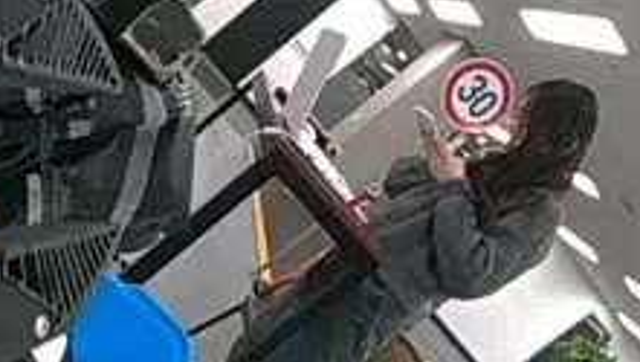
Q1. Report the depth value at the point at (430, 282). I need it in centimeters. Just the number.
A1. 143

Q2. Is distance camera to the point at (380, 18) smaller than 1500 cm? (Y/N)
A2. Y.

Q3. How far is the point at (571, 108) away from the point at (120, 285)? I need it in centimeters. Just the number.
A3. 114

